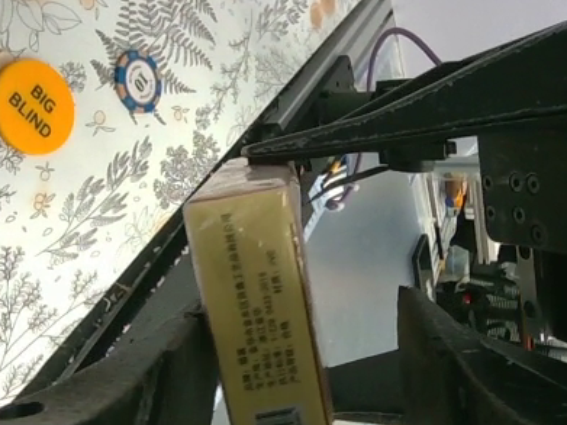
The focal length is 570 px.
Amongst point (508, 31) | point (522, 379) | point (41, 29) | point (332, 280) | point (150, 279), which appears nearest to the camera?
point (522, 379)

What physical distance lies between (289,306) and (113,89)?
277 millimetres

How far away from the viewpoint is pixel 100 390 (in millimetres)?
91

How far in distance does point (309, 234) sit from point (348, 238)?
11.2cm

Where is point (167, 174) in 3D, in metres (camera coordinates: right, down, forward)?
(-0.080, -0.026, 0.399)

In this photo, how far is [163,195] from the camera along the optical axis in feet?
1.30

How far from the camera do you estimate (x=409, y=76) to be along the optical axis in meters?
0.87

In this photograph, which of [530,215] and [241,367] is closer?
[241,367]

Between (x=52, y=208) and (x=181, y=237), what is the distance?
0.386ft

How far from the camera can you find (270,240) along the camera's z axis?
11.1 centimetres

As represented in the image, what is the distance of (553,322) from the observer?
0.17 meters

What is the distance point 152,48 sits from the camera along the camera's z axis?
38.1 cm

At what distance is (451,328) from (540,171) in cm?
6.6

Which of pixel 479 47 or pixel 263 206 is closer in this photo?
pixel 263 206

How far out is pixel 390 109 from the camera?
0.14m

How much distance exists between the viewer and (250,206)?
10.9 cm

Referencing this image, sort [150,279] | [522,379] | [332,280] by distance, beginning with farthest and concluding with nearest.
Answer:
[332,280] → [150,279] → [522,379]

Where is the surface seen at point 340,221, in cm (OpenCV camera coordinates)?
(6.7, 1.0, 66.5)

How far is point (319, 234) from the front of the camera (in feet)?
2.02

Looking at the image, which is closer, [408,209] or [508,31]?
[508,31]

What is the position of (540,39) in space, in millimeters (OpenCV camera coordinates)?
(55, -37, 119)

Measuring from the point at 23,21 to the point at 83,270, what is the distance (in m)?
0.14

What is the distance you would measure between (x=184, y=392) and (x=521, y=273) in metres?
0.12
